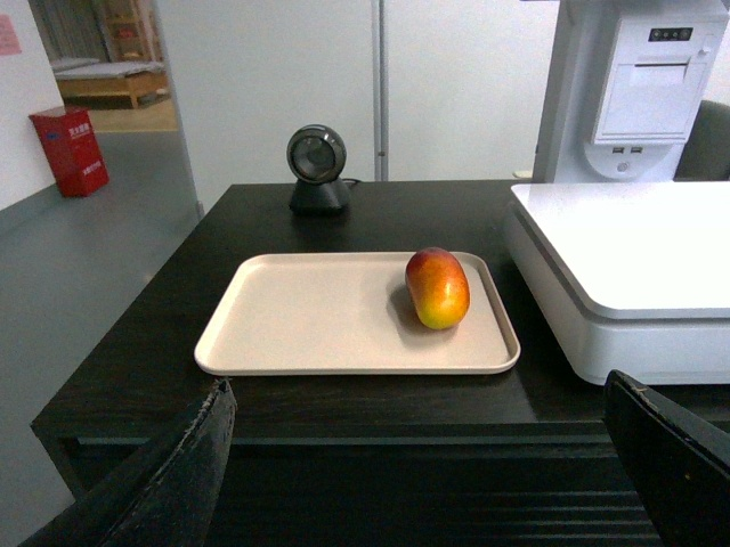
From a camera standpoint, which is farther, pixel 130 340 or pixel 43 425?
pixel 130 340

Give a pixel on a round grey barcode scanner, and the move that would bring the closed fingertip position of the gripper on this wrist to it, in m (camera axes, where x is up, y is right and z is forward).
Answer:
[318, 170], offset (0.198, -0.097, 0.613)

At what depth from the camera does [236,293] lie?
0.529 metres

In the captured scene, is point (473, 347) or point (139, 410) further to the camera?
point (473, 347)

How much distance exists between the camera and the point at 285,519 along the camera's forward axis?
0.391 meters

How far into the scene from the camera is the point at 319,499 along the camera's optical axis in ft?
1.244

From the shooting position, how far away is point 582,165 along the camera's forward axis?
63.9cm

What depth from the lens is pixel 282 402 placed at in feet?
1.275

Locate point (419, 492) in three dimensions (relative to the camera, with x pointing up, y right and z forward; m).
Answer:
(-0.171, 0.035, 0.373)

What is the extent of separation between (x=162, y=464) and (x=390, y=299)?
0.441 m

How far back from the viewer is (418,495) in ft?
1.226

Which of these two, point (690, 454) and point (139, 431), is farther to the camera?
point (139, 431)

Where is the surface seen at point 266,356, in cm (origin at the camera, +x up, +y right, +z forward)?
(-6.9, -10.4, 43.5)

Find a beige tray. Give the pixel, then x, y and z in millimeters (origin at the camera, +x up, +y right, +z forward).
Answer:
(309, 319), at (-38, -70, 486)

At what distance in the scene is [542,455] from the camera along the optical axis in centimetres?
36.0

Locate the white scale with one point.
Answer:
(639,250)

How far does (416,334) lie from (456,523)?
171 mm

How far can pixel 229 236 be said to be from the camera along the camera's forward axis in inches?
26.52

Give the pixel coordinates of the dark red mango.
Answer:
(437, 287)

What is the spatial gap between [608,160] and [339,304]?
422 mm

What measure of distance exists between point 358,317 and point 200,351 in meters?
0.159
